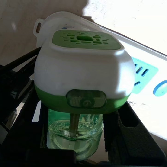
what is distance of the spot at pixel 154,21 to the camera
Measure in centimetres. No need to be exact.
approximately 16 centimetres
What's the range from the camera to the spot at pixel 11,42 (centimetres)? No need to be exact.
approximately 16 centimetres
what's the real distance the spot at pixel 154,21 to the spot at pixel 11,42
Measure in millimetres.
approximately 154 millimetres
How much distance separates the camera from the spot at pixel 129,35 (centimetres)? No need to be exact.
approximately 16 centimetres
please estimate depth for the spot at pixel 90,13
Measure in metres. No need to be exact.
approximately 0.15 metres
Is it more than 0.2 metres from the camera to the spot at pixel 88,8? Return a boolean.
false
